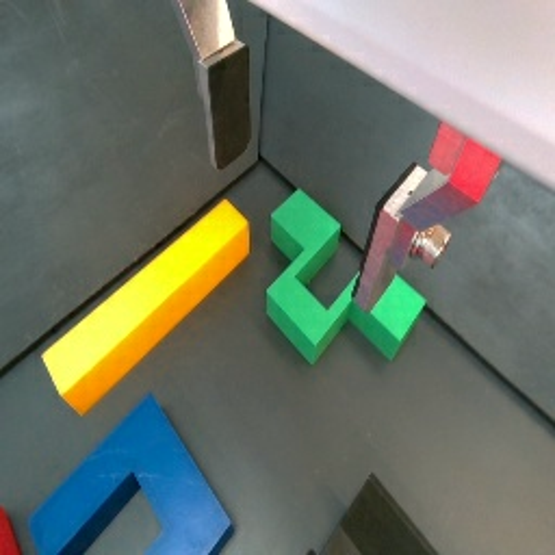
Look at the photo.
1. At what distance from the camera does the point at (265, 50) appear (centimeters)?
Seen from the camera, the point at (265, 50) lies at a depth of 43.5 centimeters.
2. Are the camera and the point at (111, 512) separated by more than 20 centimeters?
Yes.
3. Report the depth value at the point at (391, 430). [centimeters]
Measured from the camera, the point at (391, 430) is 28.7 centimeters away.
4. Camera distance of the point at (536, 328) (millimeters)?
The point at (536, 328) sits 290 millimeters from the camera.
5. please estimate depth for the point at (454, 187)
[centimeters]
The point at (454, 187) appears at a camera distance of 9.7 centimeters.
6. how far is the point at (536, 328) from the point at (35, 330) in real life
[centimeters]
The actual distance between the point at (35, 330) and the point at (536, 328) is close to 45.1 centimeters.
